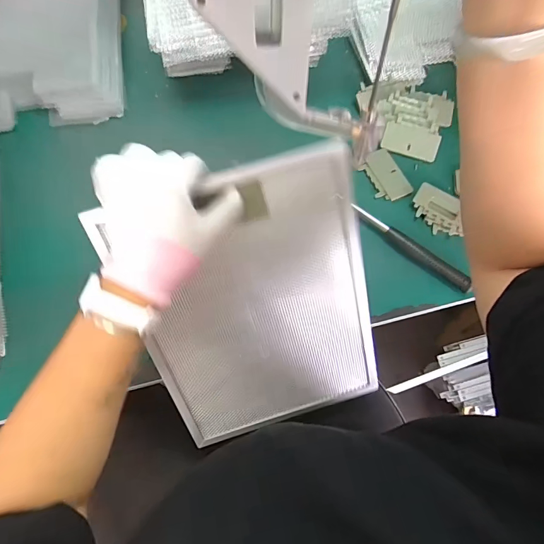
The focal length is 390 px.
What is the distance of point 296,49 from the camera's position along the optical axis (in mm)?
217

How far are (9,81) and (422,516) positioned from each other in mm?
734

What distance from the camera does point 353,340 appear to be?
1.607 ft

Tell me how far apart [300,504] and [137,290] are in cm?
20.2

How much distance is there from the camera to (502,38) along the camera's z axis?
19.5 centimetres

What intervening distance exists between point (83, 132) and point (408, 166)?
50.4cm

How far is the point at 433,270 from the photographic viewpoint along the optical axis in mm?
528

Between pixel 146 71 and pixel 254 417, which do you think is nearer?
pixel 254 417

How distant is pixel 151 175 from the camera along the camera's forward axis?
33.2 centimetres

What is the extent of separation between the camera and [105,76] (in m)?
0.58

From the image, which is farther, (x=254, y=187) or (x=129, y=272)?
(x=254, y=187)

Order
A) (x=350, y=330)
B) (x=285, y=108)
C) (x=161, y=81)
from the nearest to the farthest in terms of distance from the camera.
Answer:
(x=285, y=108), (x=350, y=330), (x=161, y=81)

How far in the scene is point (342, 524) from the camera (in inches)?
9.49

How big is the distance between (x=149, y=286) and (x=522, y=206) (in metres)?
0.28

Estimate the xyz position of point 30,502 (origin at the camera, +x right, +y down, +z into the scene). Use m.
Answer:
(-0.178, 0.169, 0.285)

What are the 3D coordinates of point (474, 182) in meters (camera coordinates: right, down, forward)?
(0.143, -0.064, 0.274)

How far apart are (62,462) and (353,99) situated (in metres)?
0.61

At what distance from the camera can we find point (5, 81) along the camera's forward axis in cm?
57.5

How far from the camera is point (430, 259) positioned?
1.744 ft

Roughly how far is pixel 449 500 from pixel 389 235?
1.177 feet

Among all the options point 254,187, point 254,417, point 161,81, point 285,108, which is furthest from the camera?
point 161,81

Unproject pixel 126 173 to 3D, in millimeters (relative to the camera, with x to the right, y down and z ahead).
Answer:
(-125, -85, 333)
